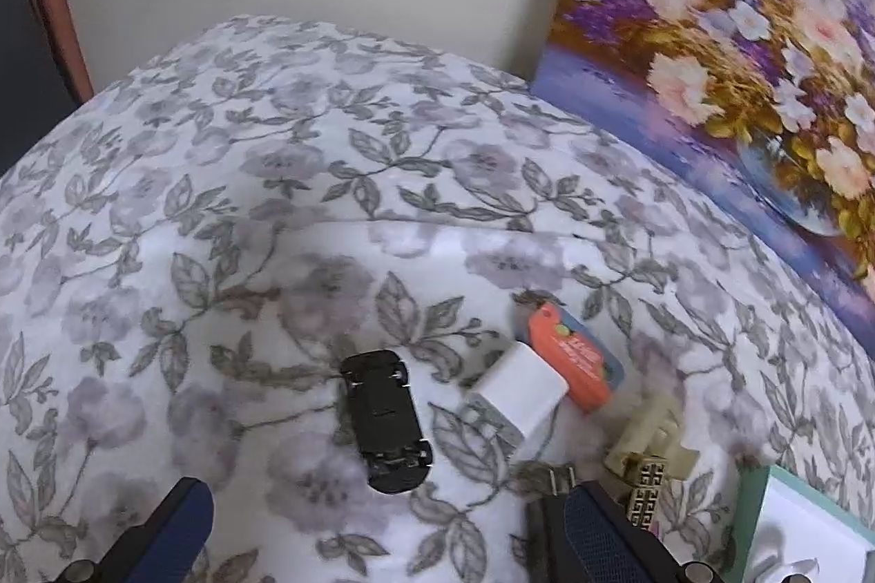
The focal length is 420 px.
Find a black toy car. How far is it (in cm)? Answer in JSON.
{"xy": [386, 420], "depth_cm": 21.3}
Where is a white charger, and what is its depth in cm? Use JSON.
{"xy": [516, 399], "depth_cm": 21.6}
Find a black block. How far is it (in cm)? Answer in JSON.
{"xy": [550, 543], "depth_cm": 18.3}
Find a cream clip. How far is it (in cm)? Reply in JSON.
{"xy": [651, 434], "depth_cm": 20.6}
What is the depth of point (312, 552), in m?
0.203
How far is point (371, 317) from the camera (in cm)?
26.1
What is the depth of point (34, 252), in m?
0.282
